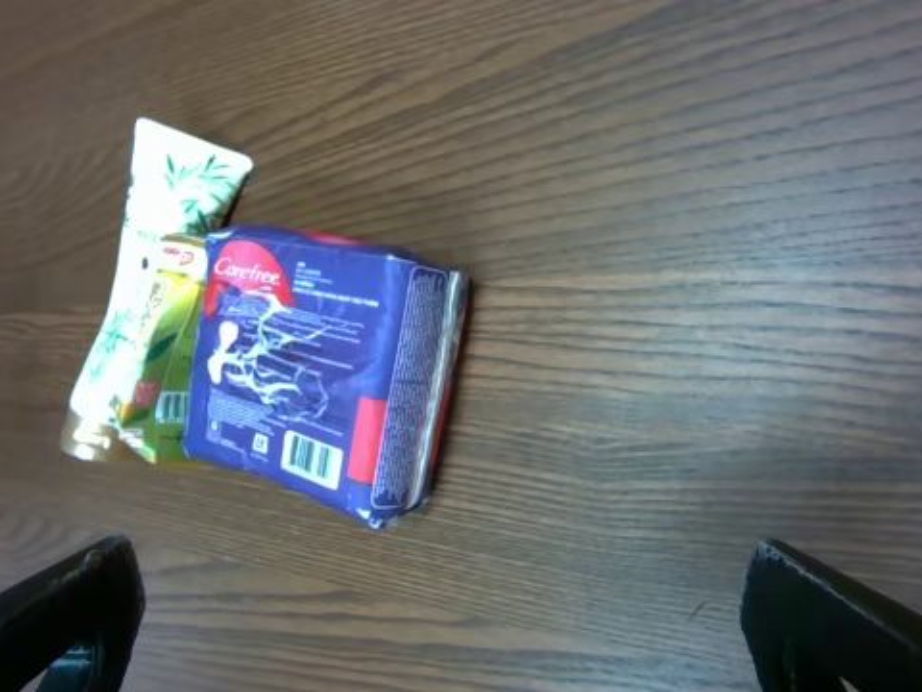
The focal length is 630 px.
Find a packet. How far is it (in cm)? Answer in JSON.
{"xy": [129, 393], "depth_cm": 33.8}
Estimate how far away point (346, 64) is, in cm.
35.8
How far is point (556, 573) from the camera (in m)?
0.284
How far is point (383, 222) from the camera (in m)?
0.340
